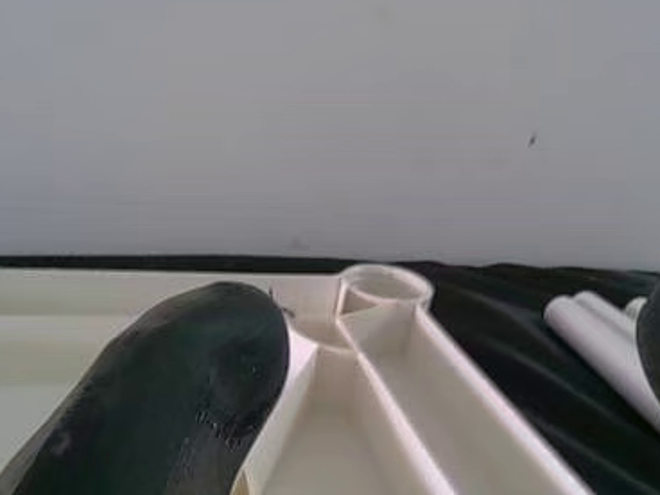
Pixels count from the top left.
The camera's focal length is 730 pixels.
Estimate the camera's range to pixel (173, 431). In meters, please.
I'd say 0.07 m.
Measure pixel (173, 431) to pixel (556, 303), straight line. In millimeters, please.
Around 501 mm.
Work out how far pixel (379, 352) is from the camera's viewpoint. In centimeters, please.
Approximately 42 cm.
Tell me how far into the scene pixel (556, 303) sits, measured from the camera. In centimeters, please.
About 53 cm.
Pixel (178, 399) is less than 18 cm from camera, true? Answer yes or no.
Yes.
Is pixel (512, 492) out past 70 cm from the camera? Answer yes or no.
No.
